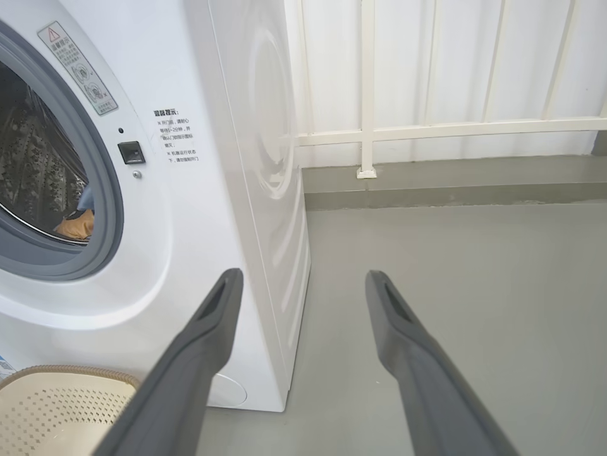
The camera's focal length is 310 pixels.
**Question:** Depth reading at the white railing seen at (459, 126), in cm? No need to be exact. Say it as you would aloud.
**Answer:** Ninety-one centimetres

**Question:** How do pixel (125, 122) and pixel (42, 406) compare, which is closer to the camera?
**Answer:** Pixel (125, 122)

**Question:** Could you estimate how far pixel (294, 245) is from the camera, in cm? No need to be exact. Say it as you would aloud.
**Answer:** Fifty-eight centimetres

**Question:** Along the viewing direction, how far away is pixel (393, 158), in cm? No need to be exact. Say it as you would aloud.
**Answer:** One hundred seven centimetres

**Question:** What's the z-distance of pixel (255, 365) from the camera, in cm? No need to be exact. Say it as you would aloud.
**Answer:** Forty centimetres

**Question:** Is the camera closer to pixel (501, 225) than to pixel (33, 366)?
**Answer:** No

